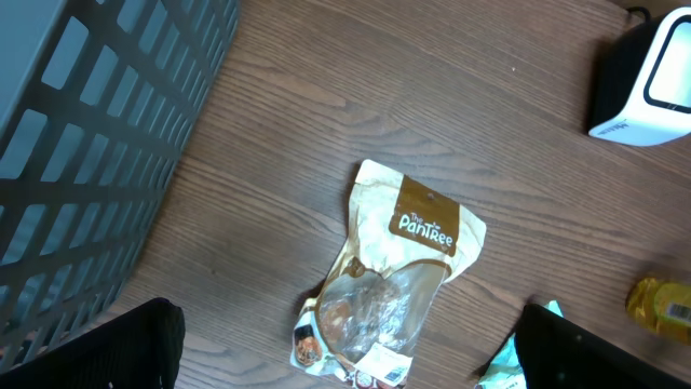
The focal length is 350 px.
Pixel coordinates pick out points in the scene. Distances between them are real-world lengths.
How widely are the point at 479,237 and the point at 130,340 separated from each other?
13.49 inches

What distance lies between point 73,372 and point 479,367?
412mm

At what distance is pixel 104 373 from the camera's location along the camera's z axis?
6.9cm

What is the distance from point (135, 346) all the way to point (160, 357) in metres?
0.012

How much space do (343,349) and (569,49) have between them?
0.428 m

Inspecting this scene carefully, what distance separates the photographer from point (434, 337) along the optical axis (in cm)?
38.2

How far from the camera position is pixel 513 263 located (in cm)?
39.6

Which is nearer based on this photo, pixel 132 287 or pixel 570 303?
pixel 132 287

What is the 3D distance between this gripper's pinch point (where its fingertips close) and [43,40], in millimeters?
137

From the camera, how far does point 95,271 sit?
0.809ft

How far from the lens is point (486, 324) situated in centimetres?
38.9

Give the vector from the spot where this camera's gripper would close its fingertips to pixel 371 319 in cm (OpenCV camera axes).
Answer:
(2.5, 8.2, 23.4)

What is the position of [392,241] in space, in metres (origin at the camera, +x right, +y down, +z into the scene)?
(0.044, 0.044, 0.337)

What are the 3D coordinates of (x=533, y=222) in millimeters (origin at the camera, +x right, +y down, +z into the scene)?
(215, 30, 401)

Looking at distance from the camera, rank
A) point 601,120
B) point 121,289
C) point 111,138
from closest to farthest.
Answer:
point 111,138
point 121,289
point 601,120

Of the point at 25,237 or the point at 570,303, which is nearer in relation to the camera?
the point at 25,237

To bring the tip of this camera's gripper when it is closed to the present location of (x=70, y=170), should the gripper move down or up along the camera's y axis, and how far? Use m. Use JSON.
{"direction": "up", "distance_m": 0.046}

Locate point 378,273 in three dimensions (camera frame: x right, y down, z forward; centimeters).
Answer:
(3.1, 7.7, 34.5)

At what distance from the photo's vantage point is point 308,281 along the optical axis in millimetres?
367

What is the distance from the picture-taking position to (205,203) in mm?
357

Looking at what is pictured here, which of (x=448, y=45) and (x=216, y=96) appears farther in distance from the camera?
(x=448, y=45)

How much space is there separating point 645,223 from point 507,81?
0.240 meters

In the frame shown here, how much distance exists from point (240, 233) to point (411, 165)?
196 millimetres

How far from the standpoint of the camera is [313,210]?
370 mm

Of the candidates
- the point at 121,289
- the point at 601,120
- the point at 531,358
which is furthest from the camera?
the point at 601,120

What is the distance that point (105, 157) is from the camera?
19.4cm

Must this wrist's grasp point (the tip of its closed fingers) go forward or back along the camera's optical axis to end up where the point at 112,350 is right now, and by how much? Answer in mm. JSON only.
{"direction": "back", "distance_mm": 24}
